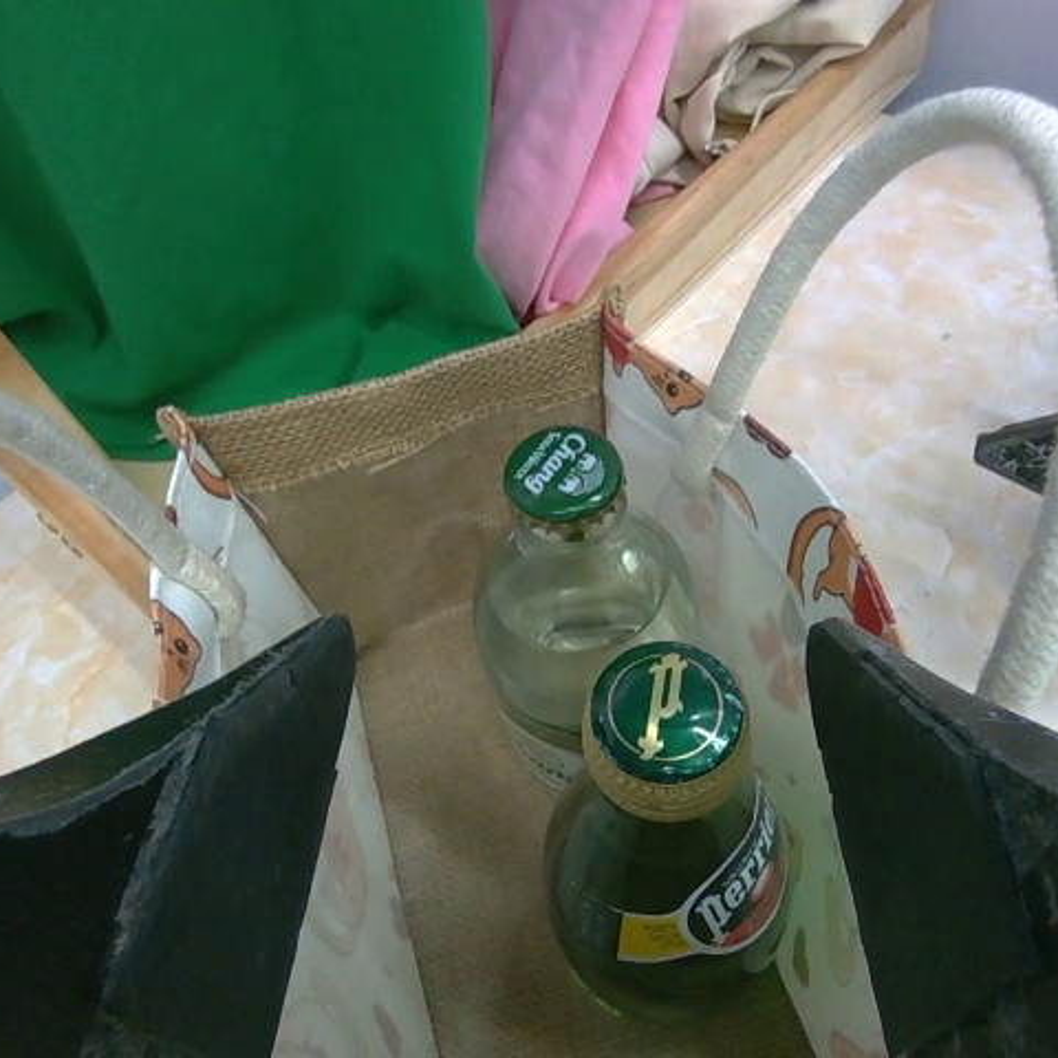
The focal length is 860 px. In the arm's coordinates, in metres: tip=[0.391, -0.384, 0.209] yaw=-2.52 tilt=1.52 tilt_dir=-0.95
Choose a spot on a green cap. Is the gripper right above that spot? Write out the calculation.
Green cap: pixel (565, 474)
Going straight down, the gripper lands at: (652, 909)
Offset right in the picture ≈ -0.005 m
Offset up in the picture ≈ 0.050 m
Picture right, in the arm's axes = (cos(yaw), sin(yaw)) = (cos(-2.52), sin(-2.52)) = (-0.813, -0.582)
Picture up, in the arm's axes = (-sin(yaw), cos(yaw)) = (0.582, -0.813)
Move = offset right * picture right + offset up * picture up = -0.005 * (-0.813, -0.582) + 0.050 * (0.582, -0.813) = (0.033, -0.038) m
New position = tip + move = (0.391, -0.384) + (0.033, -0.038) = (0.424, -0.422) m
Length of the move = sqrt(0.033^2 + (-0.038)^2) = 0.050 m
Lined up (within 0.02 m)? 0.050 >= 0.02, so no
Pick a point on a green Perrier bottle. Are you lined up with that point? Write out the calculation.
Green Perrier bottle: pixel (673, 862)
Going straight down, the gripper lands at: (652, 909)
Offset right in the picture ≈ 0.013 m
Offset up in the picture ≈ -0.025 m (measured in the arm's xy plane; from this camera angle, the point appears above the landing spot)
Picture right, in the arm's axes = (cos(yaw), sin(yaw)) = (cos(-2.52), sin(-2.52)) = (-0.813, -0.582)
Picture up, in the arm's axes = (-sin(yaw), cos(yaw)) = (0.582, -0.813)
Move = offset right * picture right + offset up * picture up = 0.013 * (-0.813, -0.582) + (-0.025) * (0.582, -0.813) = (-0.025, 0.013) m
New position = tip + move = (0.391, -0.384) + (-0.025, 0.013) = (0.366, -0.371) m
Length of the move = sqrt((-0.025)^2 + 0.013^2) = 0.028 m
Lined up (within 0.02 m)? 0.028 >= 0.02, so no
